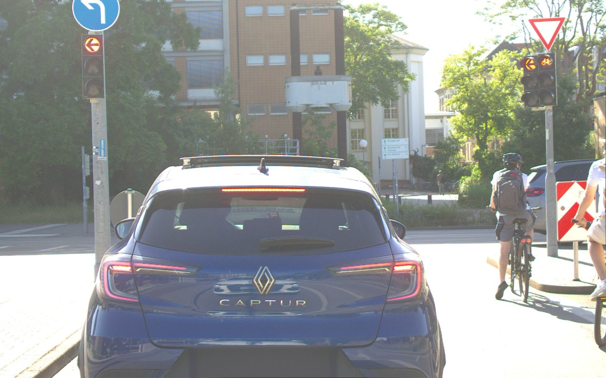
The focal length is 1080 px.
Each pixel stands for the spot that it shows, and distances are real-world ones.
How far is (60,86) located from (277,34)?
95.7 ft

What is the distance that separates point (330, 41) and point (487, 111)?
41.3 feet

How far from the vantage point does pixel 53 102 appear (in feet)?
169

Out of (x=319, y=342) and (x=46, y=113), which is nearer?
(x=319, y=342)

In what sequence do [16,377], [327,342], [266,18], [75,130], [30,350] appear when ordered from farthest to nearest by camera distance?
[266,18]
[75,130]
[30,350]
[16,377]
[327,342]

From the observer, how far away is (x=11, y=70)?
51.8 meters

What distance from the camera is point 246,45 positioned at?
79.4m

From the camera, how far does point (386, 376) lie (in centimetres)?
489

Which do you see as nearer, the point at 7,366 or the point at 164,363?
the point at 164,363

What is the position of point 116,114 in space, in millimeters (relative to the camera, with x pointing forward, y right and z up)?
(52480, -8941, 3406)

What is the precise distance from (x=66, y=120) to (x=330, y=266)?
47.4 m

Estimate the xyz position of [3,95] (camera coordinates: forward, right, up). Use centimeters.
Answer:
(5053, -1390, 417)

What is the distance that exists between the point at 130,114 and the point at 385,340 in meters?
48.4

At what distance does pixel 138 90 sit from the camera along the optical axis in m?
53.9

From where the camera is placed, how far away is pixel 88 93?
174 ft

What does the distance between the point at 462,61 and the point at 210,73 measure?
18477mm

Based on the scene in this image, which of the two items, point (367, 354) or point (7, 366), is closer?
point (367, 354)

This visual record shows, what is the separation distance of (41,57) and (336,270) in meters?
53.3

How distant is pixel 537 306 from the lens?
12227 mm

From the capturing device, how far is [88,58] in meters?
51.8

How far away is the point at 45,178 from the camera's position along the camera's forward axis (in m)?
51.9

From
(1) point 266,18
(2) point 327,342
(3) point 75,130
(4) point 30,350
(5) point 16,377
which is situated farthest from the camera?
(1) point 266,18

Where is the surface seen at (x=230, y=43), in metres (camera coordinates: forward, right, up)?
(79.70, -5.20, 10.36)
